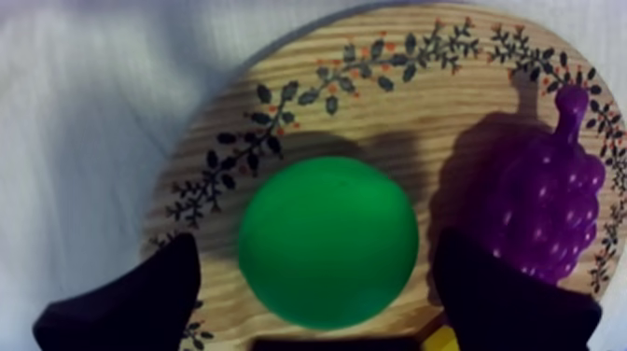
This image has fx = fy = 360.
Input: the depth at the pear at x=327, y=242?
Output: 12 cm
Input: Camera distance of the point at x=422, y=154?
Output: 16 cm
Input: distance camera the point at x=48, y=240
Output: 17 cm
